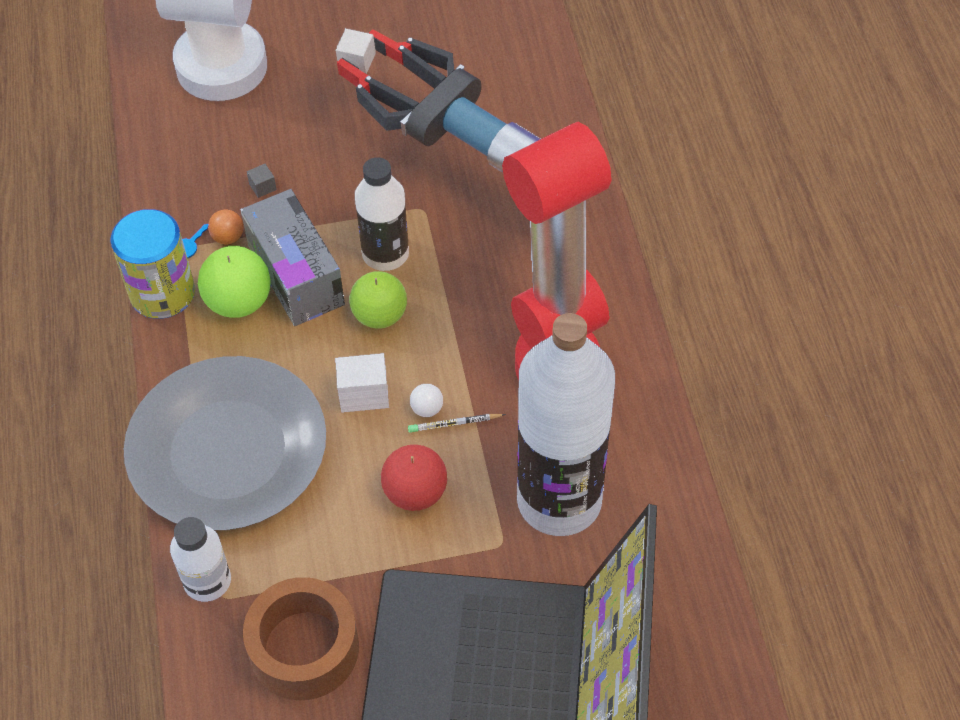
What's the distance from my viewpoint to the surface at (173, 621)? Answer: Approximately 1.57 meters
What is the distance between the cube at (357, 49) and the plate at (225, 442), measured point to point? Answer: Approximately 0.48 meters
Distance of the block at (362, 382) from the lens? Answer: Approximately 1.66 meters
If I'm looking through this camera, how far away is the plate at (225, 442)? Answer: Approximately 1.67 meters
Checking: how far is the surface at (719, 71) from my camera right now? Answer: Approximately 3.20 meters
Depth estimate for the bottle at (381, 217), please. Answer: Approximately 1.72 meters
